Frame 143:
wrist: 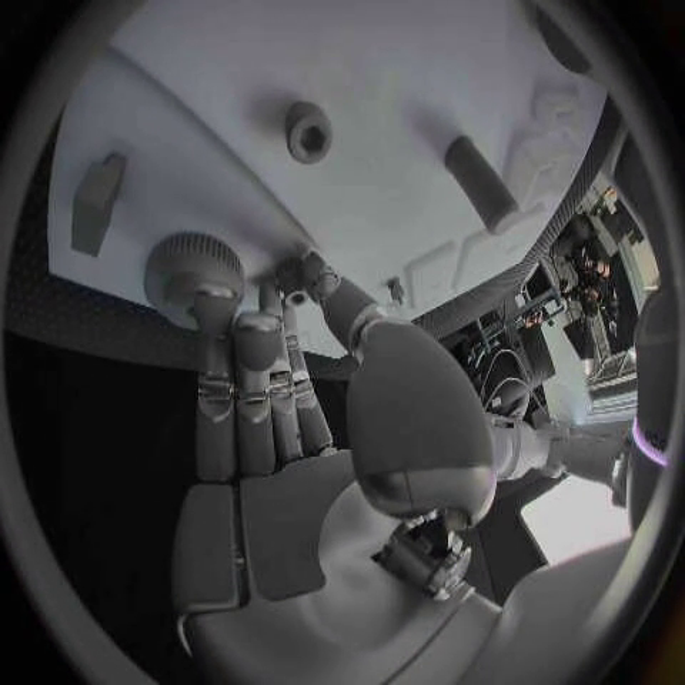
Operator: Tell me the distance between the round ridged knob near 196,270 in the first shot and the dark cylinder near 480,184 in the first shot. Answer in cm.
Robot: 12.8 centimeters
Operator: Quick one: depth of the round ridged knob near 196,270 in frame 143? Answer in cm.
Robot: 7.5 centimeters
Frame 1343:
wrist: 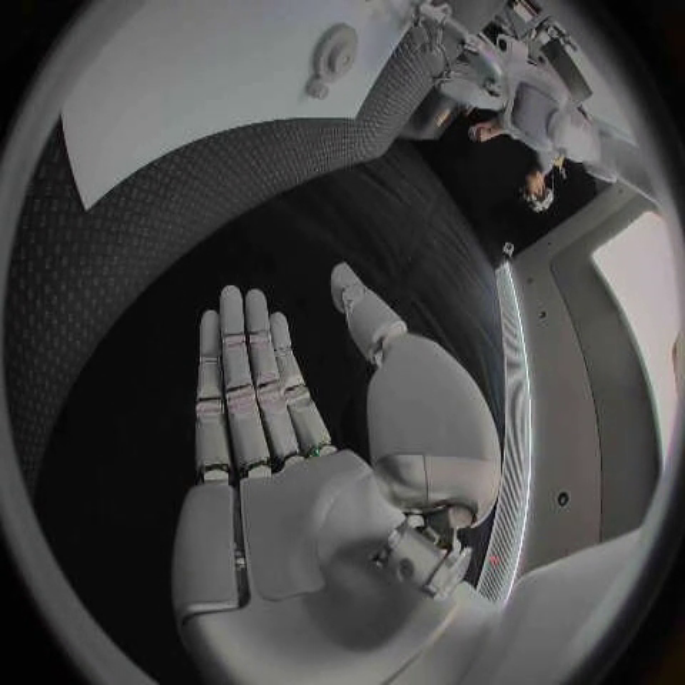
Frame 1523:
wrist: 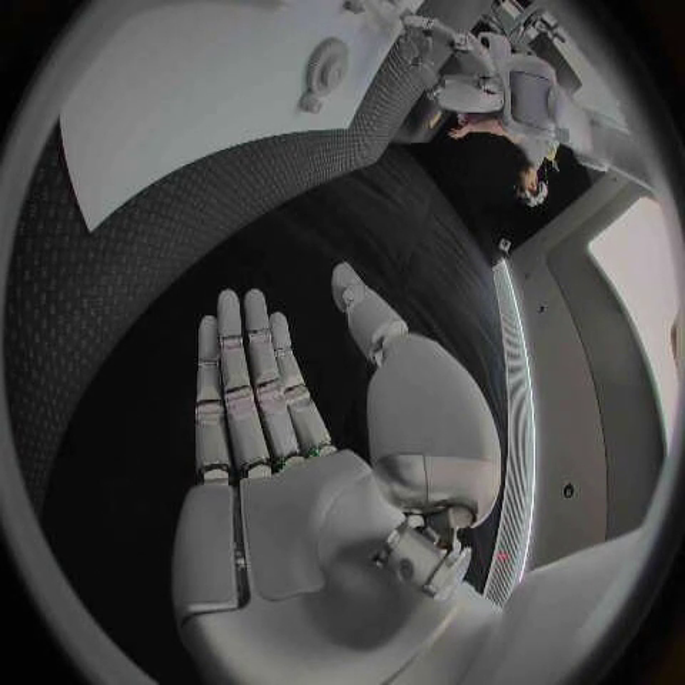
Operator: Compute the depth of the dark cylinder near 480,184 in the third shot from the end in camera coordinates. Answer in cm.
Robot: 5.5 centimeters
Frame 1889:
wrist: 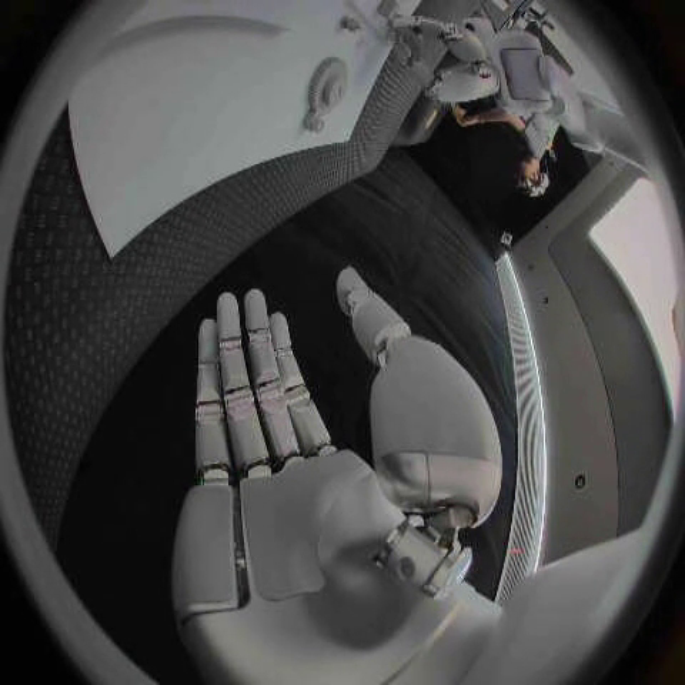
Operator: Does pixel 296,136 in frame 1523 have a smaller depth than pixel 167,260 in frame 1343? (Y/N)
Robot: N
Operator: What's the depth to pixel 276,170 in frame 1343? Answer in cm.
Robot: 23.4 centimeters
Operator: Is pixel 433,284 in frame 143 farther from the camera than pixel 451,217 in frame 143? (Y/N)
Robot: Y
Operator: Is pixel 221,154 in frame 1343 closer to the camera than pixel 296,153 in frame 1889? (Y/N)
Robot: Y
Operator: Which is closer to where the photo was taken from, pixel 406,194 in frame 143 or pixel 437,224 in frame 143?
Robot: pixel 406,194 in frame 143
